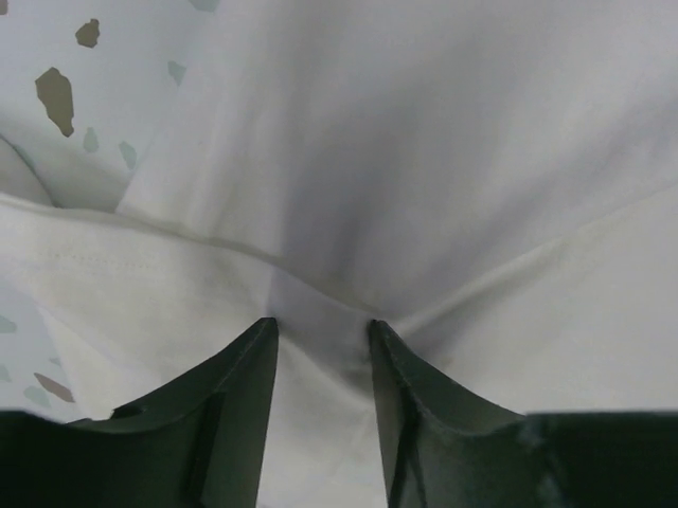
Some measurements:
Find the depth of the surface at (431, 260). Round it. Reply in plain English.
The depth is 0.13 m.
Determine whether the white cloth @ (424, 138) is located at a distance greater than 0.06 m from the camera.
yes
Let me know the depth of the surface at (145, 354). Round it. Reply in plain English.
Estimated at 0.15 m.
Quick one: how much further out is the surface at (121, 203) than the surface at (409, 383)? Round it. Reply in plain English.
The surface at (121, 203) sits 0.05 m further back.
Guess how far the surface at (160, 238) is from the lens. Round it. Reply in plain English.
It's about 0.13 m away.
